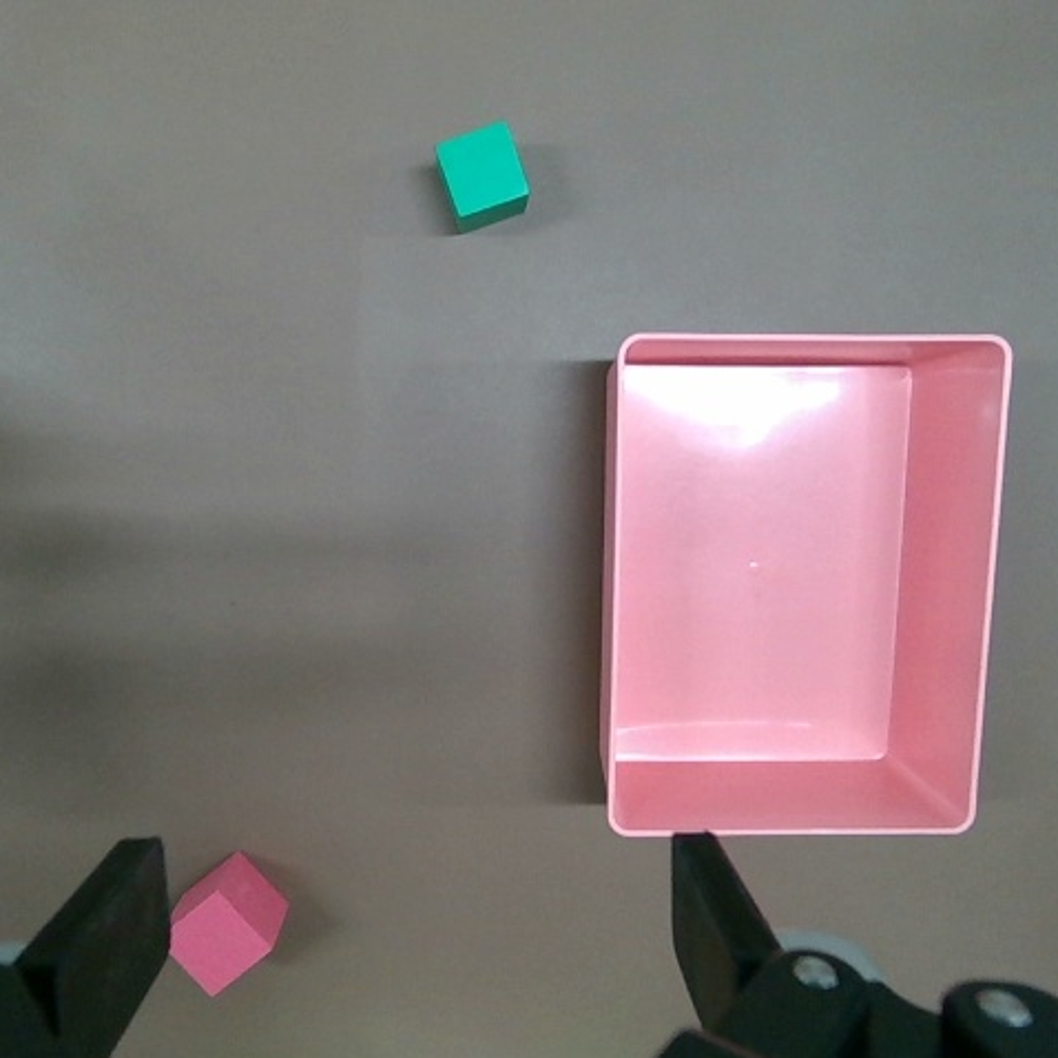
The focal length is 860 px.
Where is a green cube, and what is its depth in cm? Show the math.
Location: (483, 175)
Endpoints: (448, 188), (520, 164)
Apparent size = sqrt((520 - 448)**2 + (188 - 164)**2) = 76 px
Physical size ~ 4.8 cm
Depth = focal length * physical size / apparent size = 860 * 4.8 / 76 = 54.3 cm
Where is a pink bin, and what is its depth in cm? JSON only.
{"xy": [808, 481], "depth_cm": 62.2}
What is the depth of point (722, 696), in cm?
64.2
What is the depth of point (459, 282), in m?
0.606
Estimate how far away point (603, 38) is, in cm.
58.3
